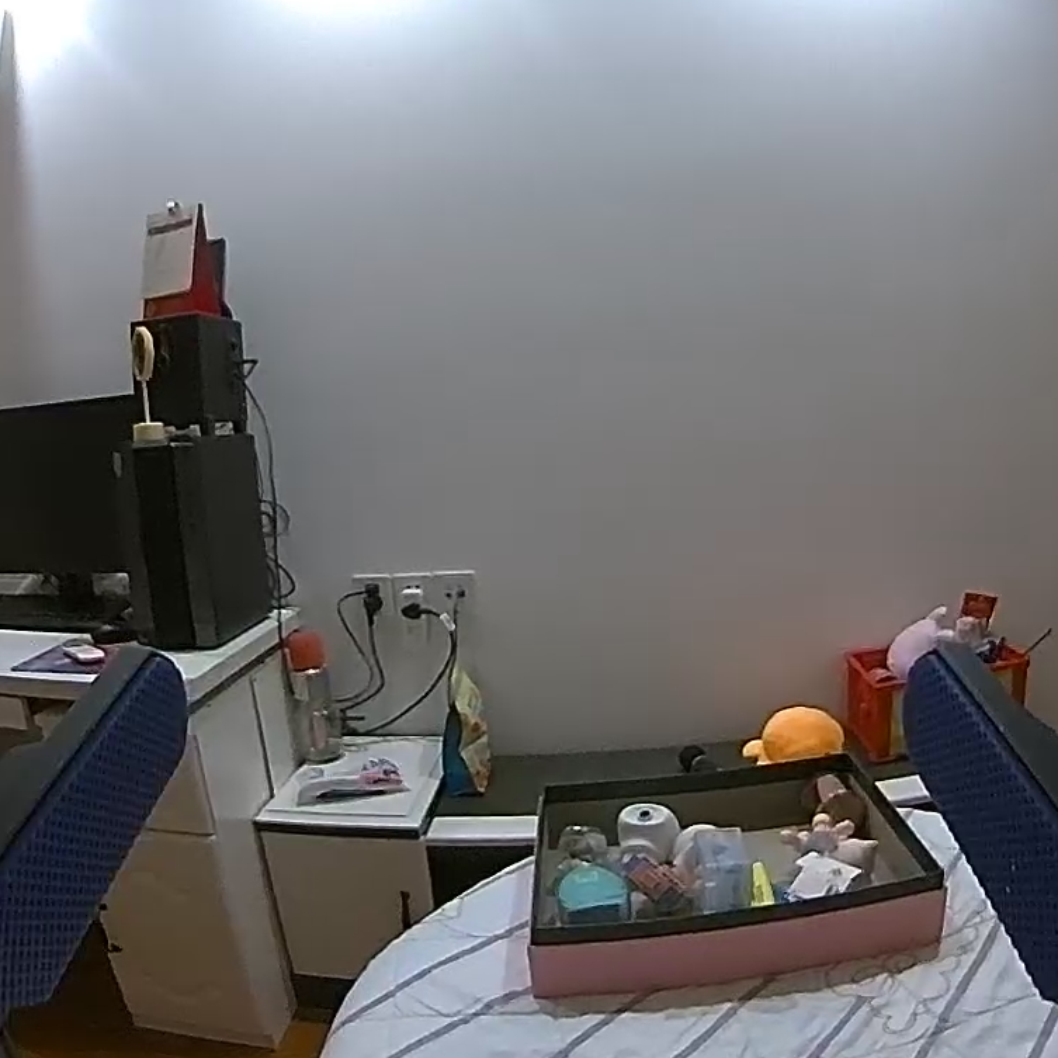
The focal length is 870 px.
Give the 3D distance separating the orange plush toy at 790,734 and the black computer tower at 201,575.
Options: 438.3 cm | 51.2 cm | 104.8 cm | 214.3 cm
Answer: 104.8 cm
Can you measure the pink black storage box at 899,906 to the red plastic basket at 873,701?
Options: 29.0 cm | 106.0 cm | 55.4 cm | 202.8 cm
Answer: 106.0 cm
